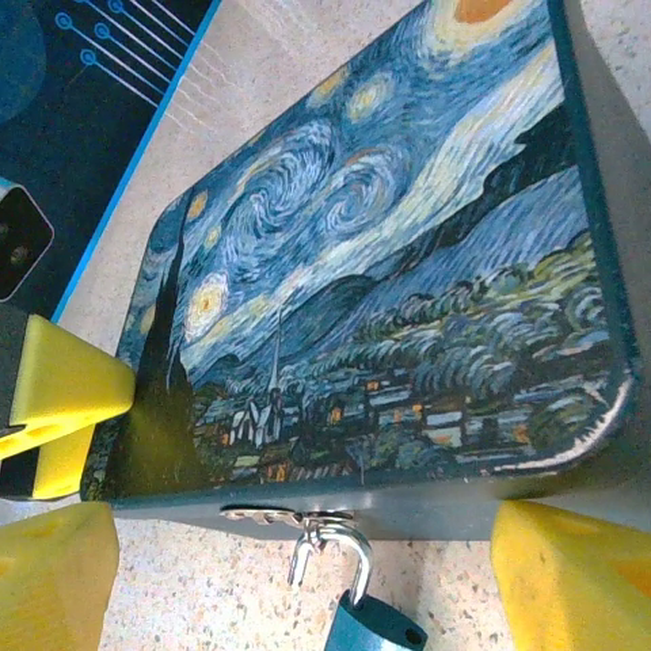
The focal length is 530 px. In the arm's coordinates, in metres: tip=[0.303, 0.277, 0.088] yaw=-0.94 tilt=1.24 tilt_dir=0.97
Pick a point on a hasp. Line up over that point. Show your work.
Hasp: at (273, 516)
Going straight down, the gripper lands at: (319, 533)
Gap right in the picture ≈ -0.026 m
Gap up in the picture ≈ 0.012 m
Picture right, in the arm's axes = (cos(yaw), sin(yaw)) = (cos(-0.94), sin(-0.94)) = (0.590, -0.808)
Picture up, in the arm's axes = (-sin(yaw), cos(yaw)) = (0.808, 0.590)
Move = gap right · picture right + gap up · picture up = -0.026 · (0.590, -0.808) + 0.012 · (0.808, 0.590) = (-0.006, 0.028) m
Goal = tip + move = (0.303, 0.277) + (-0.006, 0.028) = (0.297, 0.305) m
Length of the move = √((-0.006)² + 0.028²) = 0.029 m
Already lined up (within 0.02 m)? 0.029 ≥ 0.02, so no
